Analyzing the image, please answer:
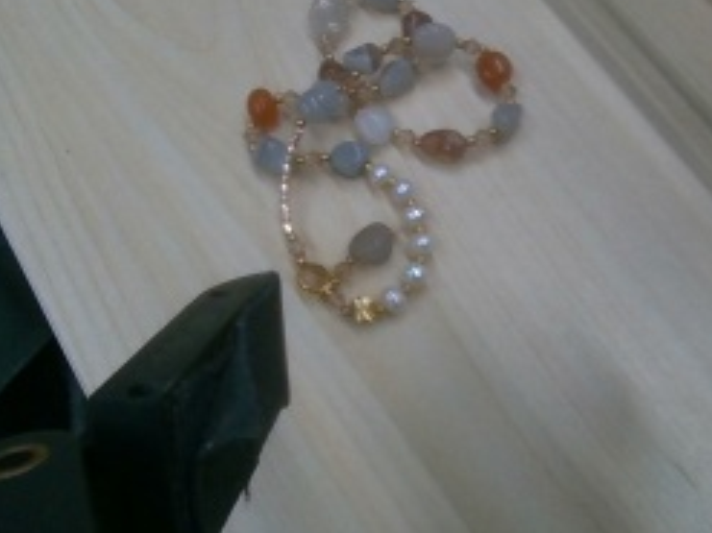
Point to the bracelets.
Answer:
[379,136]

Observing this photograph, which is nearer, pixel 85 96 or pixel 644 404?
pixel 644 404

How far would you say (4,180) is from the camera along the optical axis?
0.164 m

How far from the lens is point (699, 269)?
13.3 cm

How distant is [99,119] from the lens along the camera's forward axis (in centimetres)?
16.5

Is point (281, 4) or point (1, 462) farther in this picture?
point (281, 4)

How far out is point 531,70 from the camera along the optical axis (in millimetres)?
153

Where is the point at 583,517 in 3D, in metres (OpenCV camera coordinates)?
(0.047, 0.052, 0.123)

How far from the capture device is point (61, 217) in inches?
6.25

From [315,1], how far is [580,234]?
91 millimetres

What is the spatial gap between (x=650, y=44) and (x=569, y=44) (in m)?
0.021

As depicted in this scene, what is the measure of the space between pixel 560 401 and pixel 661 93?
0.265 ft

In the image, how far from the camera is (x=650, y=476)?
0.404 feet

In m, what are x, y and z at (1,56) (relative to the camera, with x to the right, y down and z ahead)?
(-0.089, -0.053, 0.174)

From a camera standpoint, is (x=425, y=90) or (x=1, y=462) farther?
(x=425, y=90)

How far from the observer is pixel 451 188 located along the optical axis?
0.482 feet

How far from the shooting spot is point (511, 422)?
0.131 m

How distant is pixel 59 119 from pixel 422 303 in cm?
10.1
